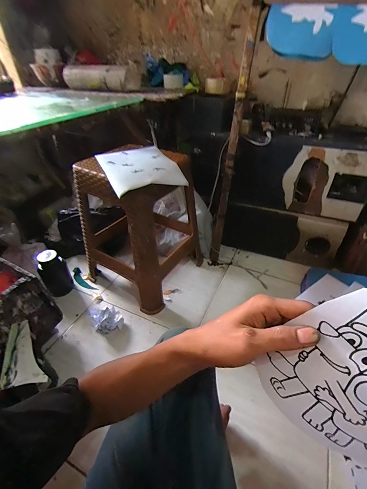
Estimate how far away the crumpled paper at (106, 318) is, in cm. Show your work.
Opposite edges: (92, 320), (124, 320)
Real size ~ 11.0 cm
Size in pixels = 124 - 92 = 32 px
Focal length ~ 250 px
Depth = focal length * real size / size in pixels = 250 * 11.0 / 32 = 85.9 cm
